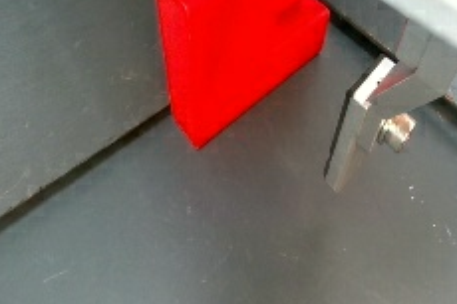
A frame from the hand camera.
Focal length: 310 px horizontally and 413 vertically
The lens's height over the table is 13 centimetres.
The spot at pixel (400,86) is 6 centimetres above the table.
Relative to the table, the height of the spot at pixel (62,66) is 3 centimetres.
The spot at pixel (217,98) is 2 centimetres above the table.
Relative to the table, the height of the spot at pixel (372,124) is 5 centimetres.
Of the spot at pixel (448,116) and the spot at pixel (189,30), the spot at pixel (189,30) is higher.
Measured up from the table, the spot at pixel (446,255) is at 0 centimetres.
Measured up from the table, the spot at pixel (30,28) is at 4 centimetres.
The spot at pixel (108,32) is 3 centimetres above the table.
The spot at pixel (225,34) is 5 centimetres above the table.
